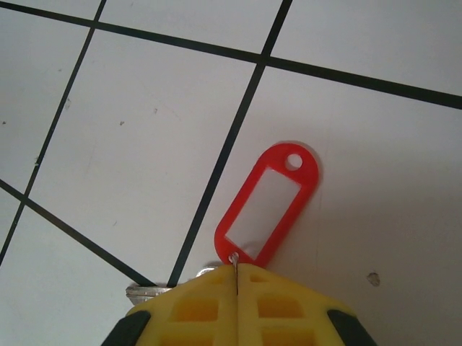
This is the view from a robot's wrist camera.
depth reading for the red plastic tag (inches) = 4.0
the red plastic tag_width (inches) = 0.9
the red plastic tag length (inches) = 1.7
